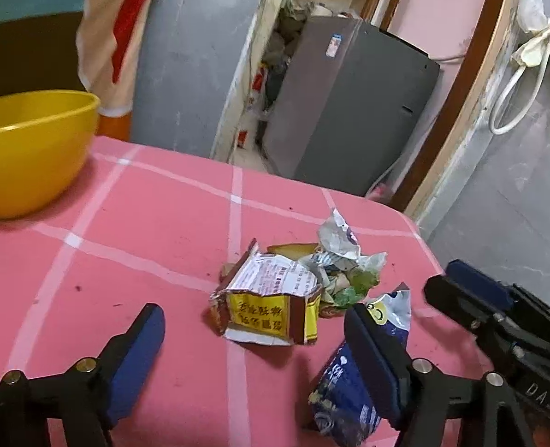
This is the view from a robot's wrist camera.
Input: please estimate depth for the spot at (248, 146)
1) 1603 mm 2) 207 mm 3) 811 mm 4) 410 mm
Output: 1
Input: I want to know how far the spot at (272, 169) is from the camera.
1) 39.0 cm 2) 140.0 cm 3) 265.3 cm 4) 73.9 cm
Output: 2
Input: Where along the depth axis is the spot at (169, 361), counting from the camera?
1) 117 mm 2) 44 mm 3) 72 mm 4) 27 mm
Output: 1
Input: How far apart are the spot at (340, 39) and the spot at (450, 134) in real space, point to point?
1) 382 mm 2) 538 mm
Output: 2
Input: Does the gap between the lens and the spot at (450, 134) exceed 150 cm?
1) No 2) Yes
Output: 1
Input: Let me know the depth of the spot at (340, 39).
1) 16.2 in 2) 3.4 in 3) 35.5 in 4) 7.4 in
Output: 3
